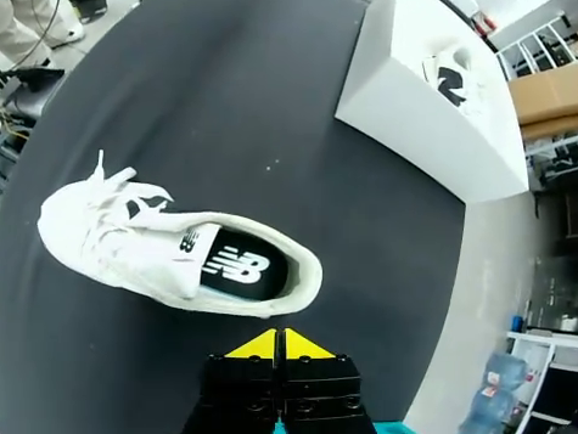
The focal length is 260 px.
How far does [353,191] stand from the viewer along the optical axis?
33.0 centimetres

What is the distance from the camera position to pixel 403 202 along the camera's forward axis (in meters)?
0.355

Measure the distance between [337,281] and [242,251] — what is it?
0.131 m

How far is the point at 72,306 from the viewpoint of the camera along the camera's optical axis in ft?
0.669

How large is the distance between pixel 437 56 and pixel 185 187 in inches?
22.46

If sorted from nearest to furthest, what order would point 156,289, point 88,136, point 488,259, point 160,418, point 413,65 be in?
point 156,289, point 160,418, point 88,136, point 413,65, point 488,259

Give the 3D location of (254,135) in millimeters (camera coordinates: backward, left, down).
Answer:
(-302, 41, -100)

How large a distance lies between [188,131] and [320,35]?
296 millimetres

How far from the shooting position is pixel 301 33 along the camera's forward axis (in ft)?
1.180

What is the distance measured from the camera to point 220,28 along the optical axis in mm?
317

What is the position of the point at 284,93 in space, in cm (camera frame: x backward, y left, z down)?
(-32.5, 0.6, -17.1)

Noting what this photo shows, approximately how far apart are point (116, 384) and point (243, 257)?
0.741 feet

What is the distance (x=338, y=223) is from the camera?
1.037 feet

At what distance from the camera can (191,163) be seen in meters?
0.273

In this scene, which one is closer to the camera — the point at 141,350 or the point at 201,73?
the point at 141,350

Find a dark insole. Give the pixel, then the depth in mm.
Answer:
[237,258], 235 mm

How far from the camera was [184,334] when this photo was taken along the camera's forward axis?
0.241 meters

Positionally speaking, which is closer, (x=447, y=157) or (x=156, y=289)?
(x=156, y=289)
